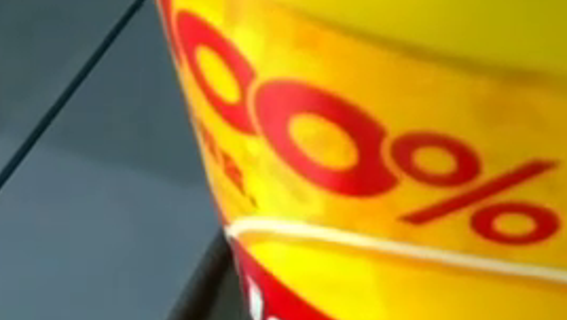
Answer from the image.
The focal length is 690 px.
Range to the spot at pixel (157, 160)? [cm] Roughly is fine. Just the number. 29
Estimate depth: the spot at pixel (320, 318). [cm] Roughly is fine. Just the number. 6
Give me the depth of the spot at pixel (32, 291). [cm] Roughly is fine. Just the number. 25
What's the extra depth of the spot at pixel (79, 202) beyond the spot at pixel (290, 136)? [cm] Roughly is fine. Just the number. 23
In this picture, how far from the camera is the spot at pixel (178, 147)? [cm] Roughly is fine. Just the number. 29
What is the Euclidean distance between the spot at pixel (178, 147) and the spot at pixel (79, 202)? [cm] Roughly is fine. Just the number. 4
